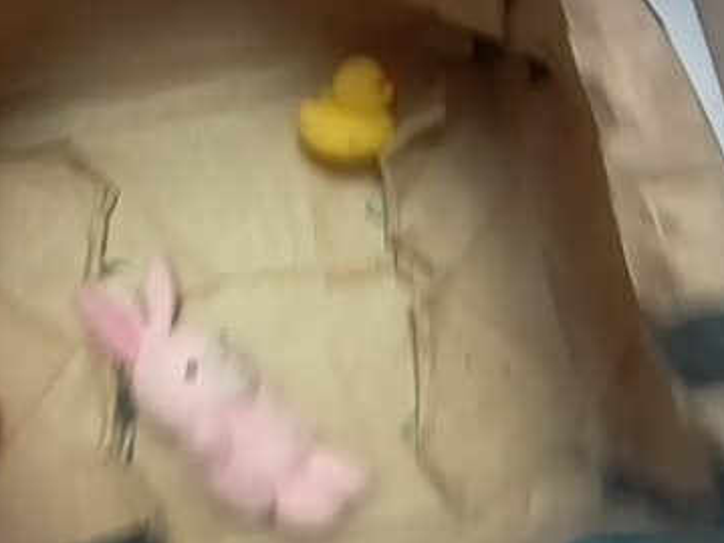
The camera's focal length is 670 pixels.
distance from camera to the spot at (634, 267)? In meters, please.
Around 0.150 meters.
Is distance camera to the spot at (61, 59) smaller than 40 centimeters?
yes
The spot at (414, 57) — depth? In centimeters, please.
Looks like 25.4 centimeters.
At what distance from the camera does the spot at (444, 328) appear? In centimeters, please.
The camera is 23.8 centimeters from the spot at (444, 328).
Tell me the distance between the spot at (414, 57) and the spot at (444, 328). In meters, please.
Around 0.098 meters.
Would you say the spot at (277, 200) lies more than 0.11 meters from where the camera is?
yes
